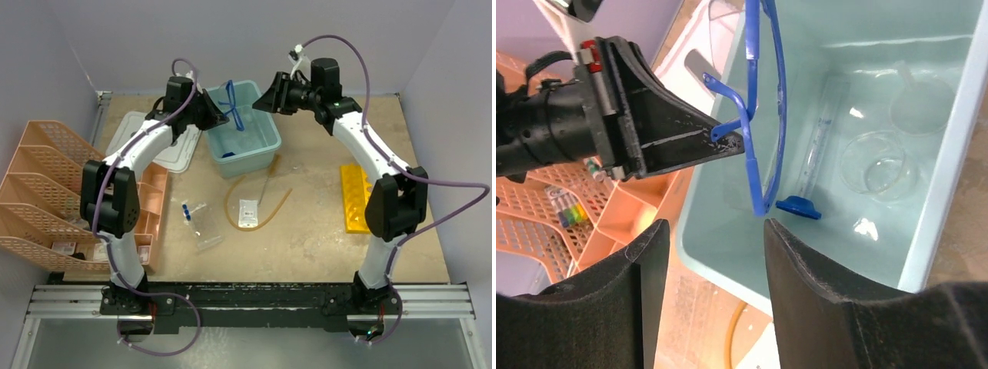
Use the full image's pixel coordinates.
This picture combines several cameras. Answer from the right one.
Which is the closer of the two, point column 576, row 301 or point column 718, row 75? point column 576, row 301
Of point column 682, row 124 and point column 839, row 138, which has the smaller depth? point column 682, row 124
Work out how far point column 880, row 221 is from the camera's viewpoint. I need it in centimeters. 36
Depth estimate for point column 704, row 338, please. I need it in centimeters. 46
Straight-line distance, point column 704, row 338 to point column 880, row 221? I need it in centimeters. 29
